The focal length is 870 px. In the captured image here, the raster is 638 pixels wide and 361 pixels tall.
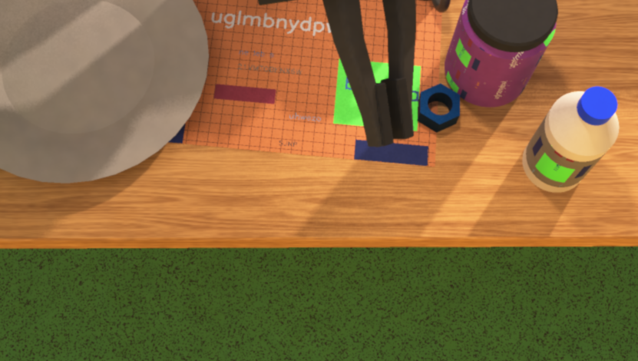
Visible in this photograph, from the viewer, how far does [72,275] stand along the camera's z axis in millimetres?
1449

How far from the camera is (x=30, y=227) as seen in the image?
81.5cm

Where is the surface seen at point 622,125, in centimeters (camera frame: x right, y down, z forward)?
(30.2, -5.5, 86.6)

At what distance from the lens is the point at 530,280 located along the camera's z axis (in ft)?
4.806

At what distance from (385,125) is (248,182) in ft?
1.214

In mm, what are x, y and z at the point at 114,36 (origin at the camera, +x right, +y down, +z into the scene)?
(-207, -146, 882)

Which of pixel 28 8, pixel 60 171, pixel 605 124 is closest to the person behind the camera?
pixel 605 124

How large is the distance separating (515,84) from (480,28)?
3.52 inches

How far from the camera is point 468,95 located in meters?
0.853

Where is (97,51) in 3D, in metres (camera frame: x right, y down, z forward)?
(-0.223, -0.130, 0.876)

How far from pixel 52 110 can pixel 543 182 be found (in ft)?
1.577

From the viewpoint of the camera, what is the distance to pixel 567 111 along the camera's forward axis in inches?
29.35

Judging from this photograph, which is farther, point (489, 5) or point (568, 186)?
point (568, 186)

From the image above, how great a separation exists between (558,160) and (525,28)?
12.1 centimetres

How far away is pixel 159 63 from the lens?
2.858ft

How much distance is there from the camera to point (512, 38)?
2.474 feet

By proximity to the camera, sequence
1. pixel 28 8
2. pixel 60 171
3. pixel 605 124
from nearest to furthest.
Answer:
1. pixel 605 124
2. pixel 60 171
3. pixel 28 8

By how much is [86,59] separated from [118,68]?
0.113 feet

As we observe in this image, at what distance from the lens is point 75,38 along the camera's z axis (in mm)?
880

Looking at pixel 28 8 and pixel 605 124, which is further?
pixel 28 8

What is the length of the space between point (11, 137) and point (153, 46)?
16.5 cm

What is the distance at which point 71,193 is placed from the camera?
2.716 ft
